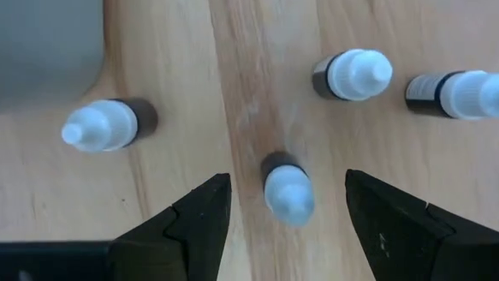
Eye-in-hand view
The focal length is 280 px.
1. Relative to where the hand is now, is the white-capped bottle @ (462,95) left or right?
Right
